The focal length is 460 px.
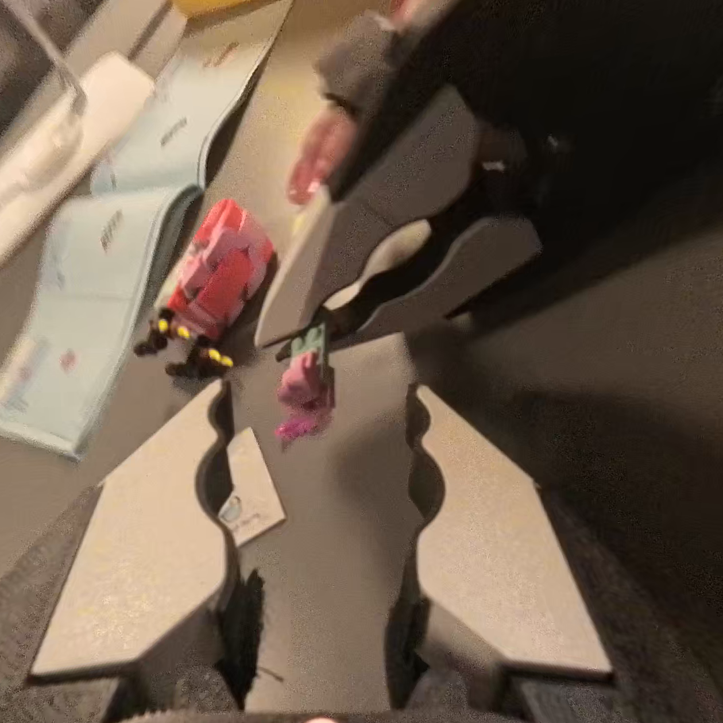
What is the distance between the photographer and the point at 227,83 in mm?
381

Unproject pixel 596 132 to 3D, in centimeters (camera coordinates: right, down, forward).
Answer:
(6.2, -5.9, 14.3)

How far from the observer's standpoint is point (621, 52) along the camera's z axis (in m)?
0.13

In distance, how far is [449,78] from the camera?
0.13 metres

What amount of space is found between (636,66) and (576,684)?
0.465ft

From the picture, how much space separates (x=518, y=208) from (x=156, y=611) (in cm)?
15.2

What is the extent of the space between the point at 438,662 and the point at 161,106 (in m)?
0.46

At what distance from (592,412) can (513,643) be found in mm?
121

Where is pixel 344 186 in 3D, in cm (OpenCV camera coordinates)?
(-0.6, -4.6, 13.9)

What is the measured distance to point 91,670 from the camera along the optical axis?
5.3 centimetres

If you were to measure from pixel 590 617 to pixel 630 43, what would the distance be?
132 mm

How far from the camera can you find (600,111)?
139 mm

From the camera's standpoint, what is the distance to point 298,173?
168mm

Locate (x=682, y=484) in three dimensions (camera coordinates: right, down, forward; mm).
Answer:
(97, 40, 144)

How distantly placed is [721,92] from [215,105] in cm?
32.2

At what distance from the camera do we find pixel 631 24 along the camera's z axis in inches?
5.01

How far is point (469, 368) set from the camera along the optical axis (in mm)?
191

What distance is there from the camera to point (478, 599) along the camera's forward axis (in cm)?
6.7
